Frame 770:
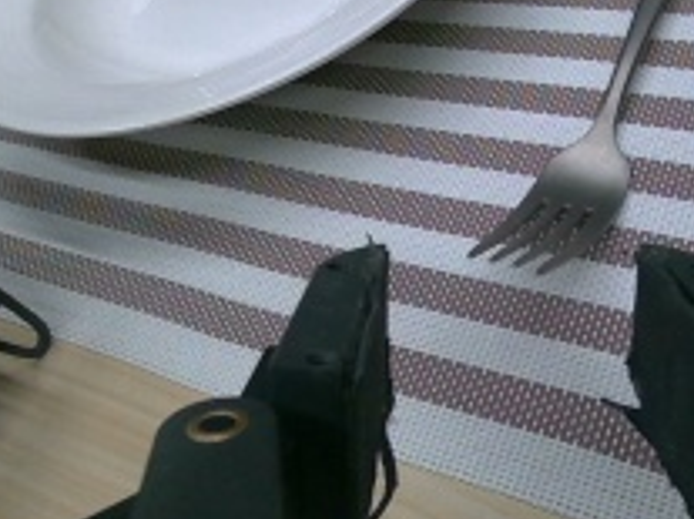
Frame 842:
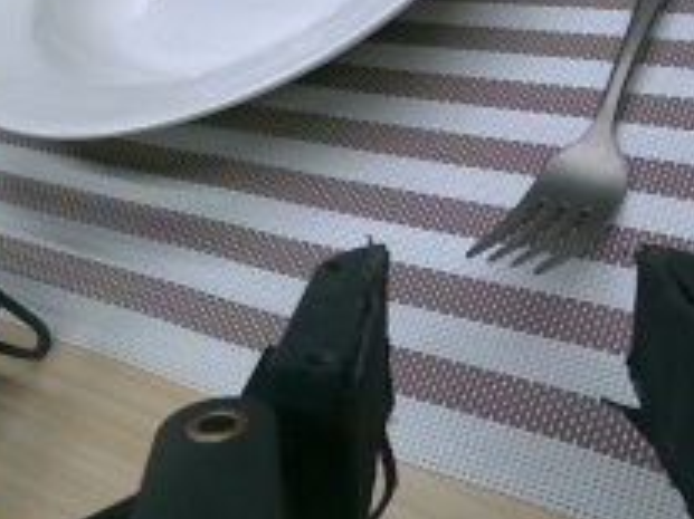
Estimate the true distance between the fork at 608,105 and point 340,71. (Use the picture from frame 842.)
Around 3.6 in.
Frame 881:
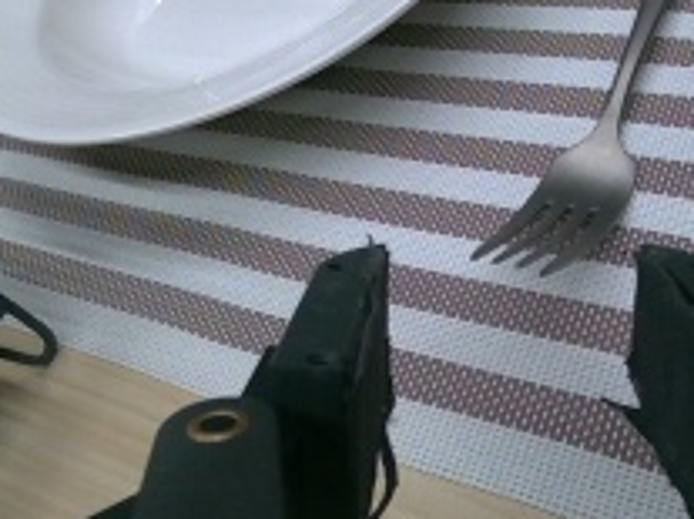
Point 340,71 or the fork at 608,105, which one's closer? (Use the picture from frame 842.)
The fork at 608,105.
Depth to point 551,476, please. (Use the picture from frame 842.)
Around 5.8 in.
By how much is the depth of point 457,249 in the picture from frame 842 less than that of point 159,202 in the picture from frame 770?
2.0 in.
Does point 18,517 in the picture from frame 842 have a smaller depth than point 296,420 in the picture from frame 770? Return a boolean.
False
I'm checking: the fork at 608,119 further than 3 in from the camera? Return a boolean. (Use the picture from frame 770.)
True
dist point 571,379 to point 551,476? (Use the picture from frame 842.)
Around 0.9 in.
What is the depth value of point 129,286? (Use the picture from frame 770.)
Around 8.7 in.
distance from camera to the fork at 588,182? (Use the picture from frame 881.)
Around 7.0 in.
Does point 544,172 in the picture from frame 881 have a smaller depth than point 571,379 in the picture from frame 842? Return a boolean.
False
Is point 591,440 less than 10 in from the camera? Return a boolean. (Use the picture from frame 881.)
True
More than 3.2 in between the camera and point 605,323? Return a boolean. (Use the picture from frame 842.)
True
